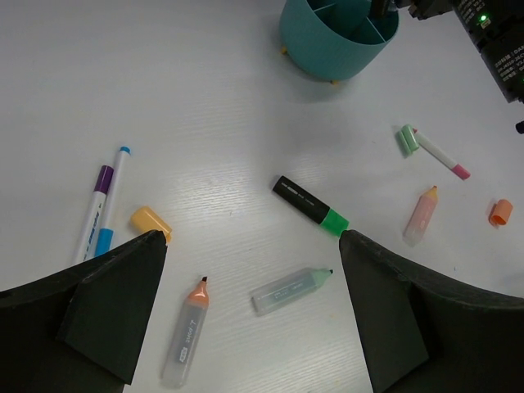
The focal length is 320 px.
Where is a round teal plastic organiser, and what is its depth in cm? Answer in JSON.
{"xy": [332, 40], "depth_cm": 39.2}
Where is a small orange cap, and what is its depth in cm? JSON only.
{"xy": [499, 217], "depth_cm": 49.7}
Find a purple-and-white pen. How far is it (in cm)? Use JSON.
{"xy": [92, 221], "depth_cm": 31.3}
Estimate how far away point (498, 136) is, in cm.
57.6
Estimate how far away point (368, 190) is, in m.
0.444
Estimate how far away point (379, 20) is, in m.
0.427
